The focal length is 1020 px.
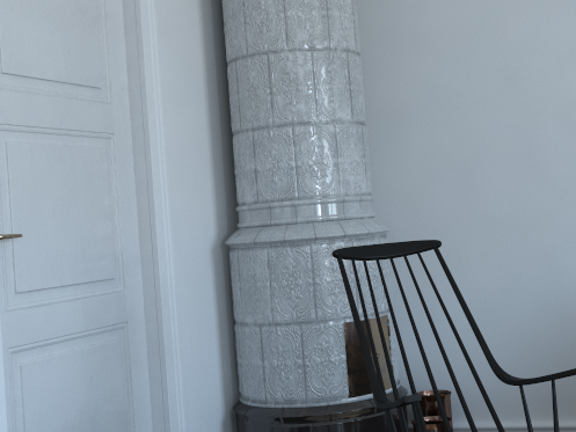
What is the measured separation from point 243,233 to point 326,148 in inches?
19.9

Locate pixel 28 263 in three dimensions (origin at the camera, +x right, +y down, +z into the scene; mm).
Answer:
(-850, 153, 3453)

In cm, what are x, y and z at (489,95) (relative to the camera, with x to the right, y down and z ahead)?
(91, -55, 456)

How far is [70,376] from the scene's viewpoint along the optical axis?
142 inches

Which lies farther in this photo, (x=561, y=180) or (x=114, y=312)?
(x=561, y=180)

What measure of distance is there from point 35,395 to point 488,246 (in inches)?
83.4

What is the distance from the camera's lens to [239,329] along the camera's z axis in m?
4.45

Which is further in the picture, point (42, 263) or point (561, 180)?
point (561, 180)

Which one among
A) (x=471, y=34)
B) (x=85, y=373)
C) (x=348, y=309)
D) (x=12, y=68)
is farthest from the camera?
(x=471, y=34)

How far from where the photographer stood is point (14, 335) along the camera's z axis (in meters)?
3.37

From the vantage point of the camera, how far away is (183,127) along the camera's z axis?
4341 mm

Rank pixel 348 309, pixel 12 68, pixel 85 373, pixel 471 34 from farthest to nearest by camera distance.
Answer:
1. pixel 471 34
2. pixel 348 309
3. pixel 85 373
4. pixel 12 68

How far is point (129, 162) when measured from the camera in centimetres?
404

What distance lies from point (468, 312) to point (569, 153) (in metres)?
1.51

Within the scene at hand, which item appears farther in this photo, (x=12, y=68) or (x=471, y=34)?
(x=471, y=34)

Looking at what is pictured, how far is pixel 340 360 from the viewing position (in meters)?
4.24

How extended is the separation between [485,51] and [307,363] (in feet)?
5.28

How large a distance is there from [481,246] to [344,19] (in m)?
1.19

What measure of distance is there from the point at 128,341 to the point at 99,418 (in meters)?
0.33

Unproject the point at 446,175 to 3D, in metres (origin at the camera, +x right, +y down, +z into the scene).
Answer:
(0.73, -0.19, 4.65)

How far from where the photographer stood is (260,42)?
433cm

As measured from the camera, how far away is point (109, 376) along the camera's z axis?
151 inches

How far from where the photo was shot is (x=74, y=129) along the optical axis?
3.73 metres
